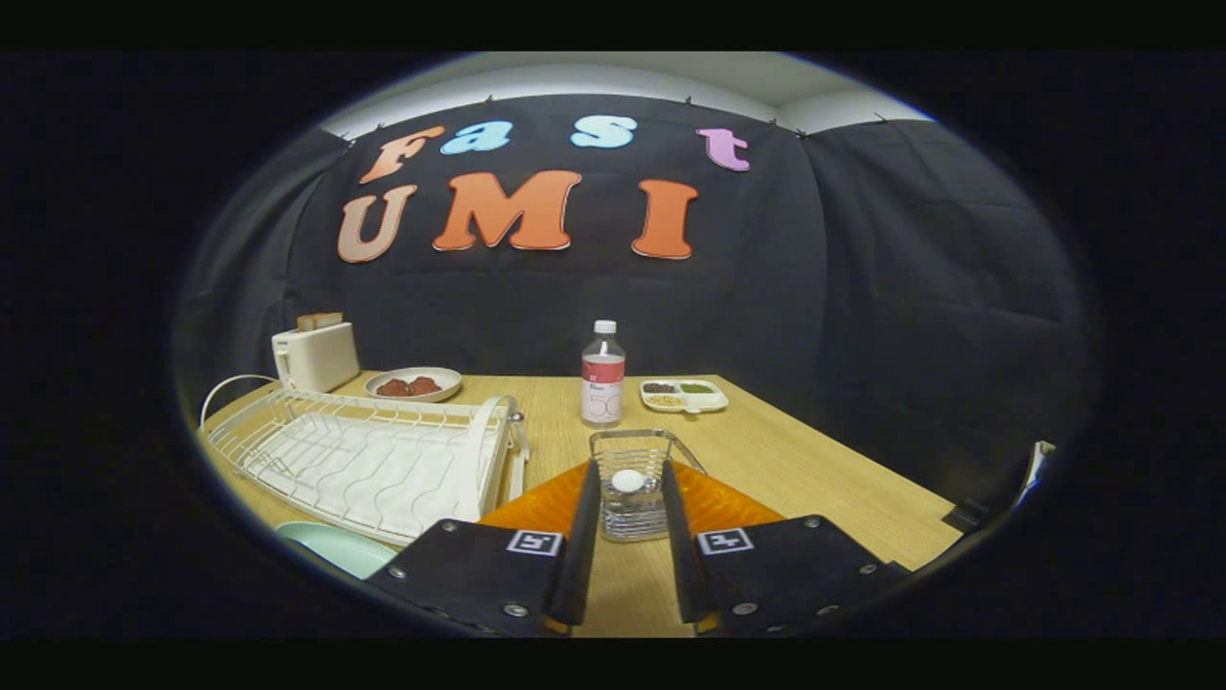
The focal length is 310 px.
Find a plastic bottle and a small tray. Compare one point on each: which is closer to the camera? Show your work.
Plastic bottle: pixel (601, 353), depth ≈ 41.9 cm
Small tray: pixel (695, 401), depth ≈ 52.4 cm
Comparison: 41.9 < 52.4
Answer: plastic bottle
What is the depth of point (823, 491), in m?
0.264
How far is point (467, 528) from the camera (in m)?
0.072
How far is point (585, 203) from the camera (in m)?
0.636
